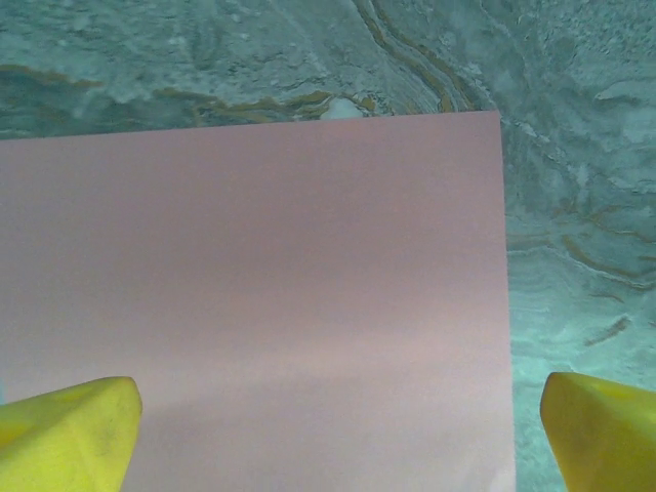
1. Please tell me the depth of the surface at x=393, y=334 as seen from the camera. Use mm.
Roughly 164 millimetres from the viewpoint.
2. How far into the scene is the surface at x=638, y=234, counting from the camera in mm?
The depth is 177 millimetres.
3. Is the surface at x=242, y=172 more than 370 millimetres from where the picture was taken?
no
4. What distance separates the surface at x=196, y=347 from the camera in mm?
152 millimetres, roughly.
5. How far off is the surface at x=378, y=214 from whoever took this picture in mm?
That's 159 millimetres.
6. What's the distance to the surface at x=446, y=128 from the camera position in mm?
I'd say 160 millimetres.
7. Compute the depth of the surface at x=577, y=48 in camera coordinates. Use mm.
It's 165 millimetres away.
